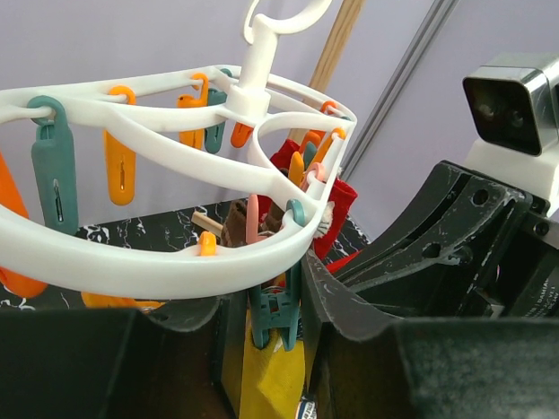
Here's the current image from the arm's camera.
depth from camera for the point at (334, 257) 80.5 cm
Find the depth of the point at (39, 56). 42.7 cm
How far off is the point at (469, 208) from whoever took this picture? 16.1 cm
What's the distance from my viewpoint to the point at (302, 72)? 65.7 cm
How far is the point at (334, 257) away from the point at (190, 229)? 32.8 cm
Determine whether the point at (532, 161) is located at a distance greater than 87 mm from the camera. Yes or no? Yes
